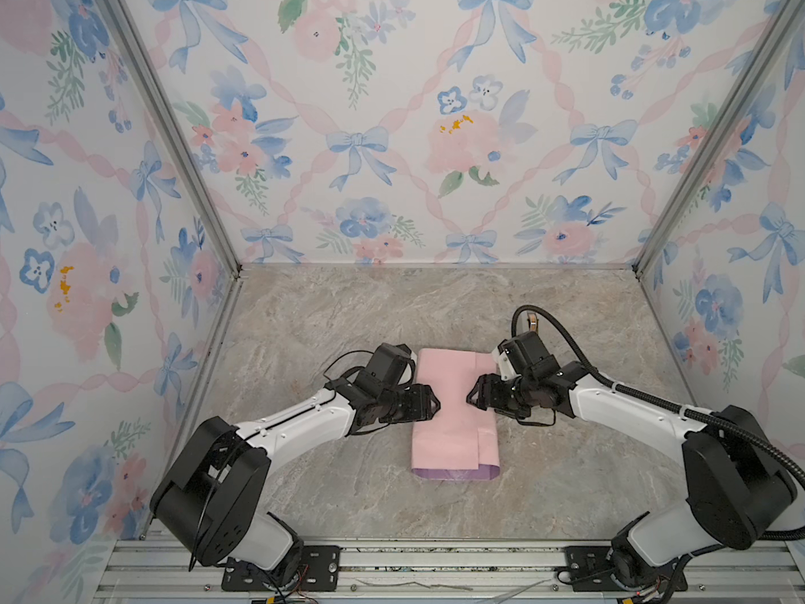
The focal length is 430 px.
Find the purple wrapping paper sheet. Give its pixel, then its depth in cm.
(460, 441), 83.7 cm
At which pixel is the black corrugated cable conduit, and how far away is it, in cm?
(612, 382), 59.1 cm
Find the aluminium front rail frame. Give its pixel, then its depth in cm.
(780, 578), 75.7 cm
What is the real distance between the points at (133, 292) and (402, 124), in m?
0.67
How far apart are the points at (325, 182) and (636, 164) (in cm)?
76.8
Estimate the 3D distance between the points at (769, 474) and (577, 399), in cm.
22.2
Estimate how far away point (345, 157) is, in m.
1.02
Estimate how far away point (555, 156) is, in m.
1.03
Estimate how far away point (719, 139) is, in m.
0.95
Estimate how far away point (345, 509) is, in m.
0.82
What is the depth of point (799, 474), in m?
0.41
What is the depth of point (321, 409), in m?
0.58
